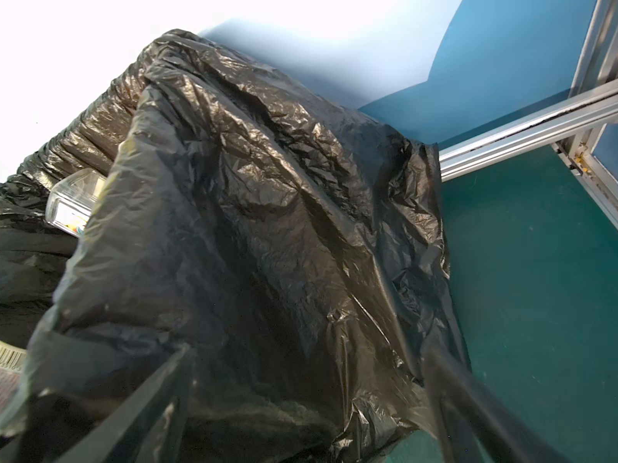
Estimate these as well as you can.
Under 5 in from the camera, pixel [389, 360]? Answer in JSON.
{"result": false}
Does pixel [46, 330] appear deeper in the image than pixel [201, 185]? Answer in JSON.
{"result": false}
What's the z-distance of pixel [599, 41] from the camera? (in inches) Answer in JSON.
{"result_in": 11.0}
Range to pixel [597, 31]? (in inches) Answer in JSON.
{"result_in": 10.8}
